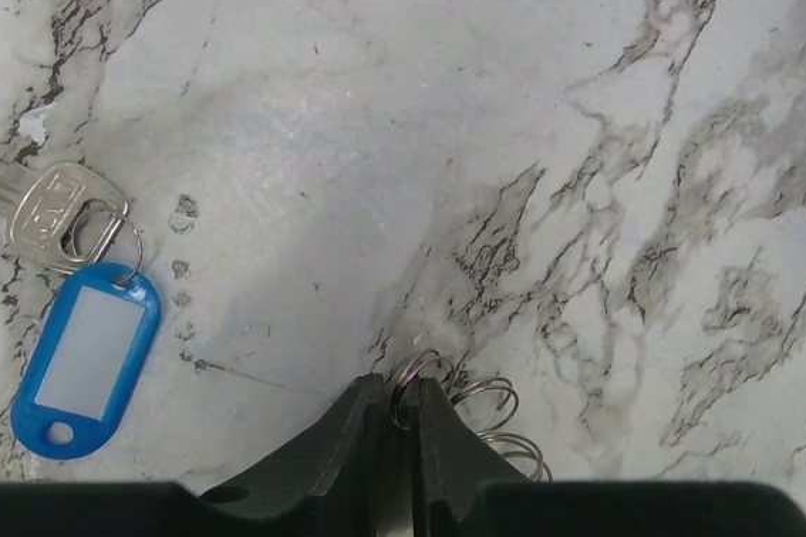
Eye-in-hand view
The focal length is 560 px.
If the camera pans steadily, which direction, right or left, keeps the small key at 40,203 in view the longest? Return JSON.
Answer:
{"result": "left"}
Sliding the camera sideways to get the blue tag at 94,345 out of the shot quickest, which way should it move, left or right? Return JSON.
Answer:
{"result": "right"}
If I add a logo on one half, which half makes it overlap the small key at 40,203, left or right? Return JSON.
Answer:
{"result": "left"}
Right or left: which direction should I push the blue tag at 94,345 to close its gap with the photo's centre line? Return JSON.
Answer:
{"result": "right"}
